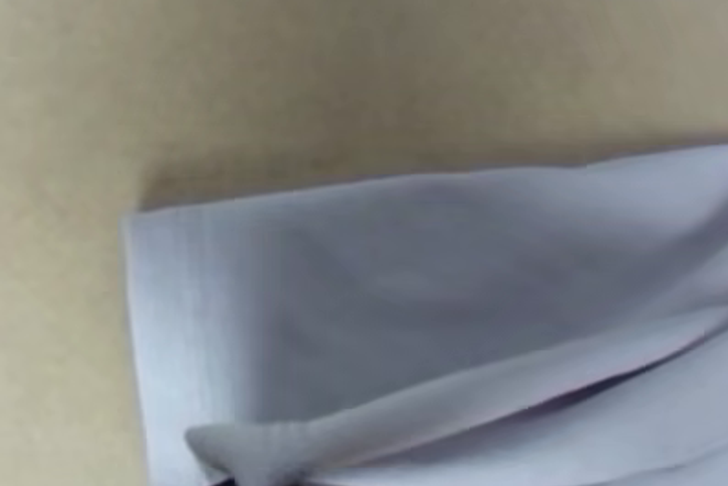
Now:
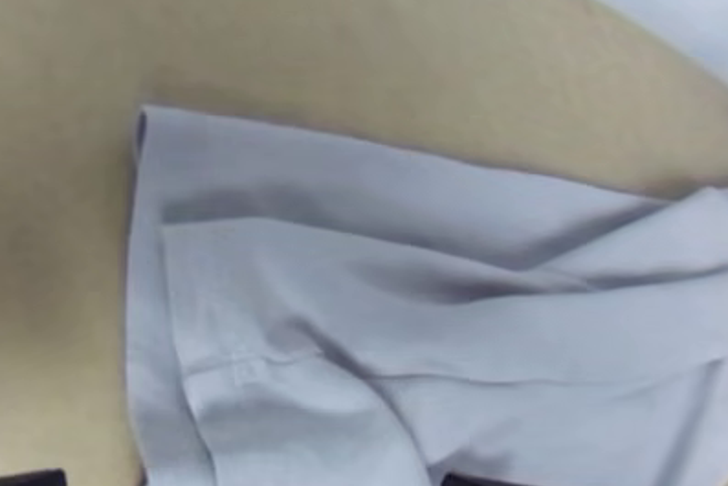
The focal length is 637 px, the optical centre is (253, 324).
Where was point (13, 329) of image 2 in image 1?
[47, 481]
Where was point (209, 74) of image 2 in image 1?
[226, 134]
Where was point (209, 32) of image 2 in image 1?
[220, 78]
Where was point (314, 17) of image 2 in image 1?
[355, 13]
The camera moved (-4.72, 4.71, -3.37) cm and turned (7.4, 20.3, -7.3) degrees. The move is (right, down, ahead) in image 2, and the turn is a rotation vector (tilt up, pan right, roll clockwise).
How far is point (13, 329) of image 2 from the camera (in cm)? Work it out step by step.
In image 1: (47, 481)
Lens distortion: too large to triangulate
Depth ≈ 15.4 cm
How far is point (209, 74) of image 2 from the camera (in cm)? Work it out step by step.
In image 1: (226, 134)
Lens distortion: too large to triangulate
Depth ≈ 19.7 cm
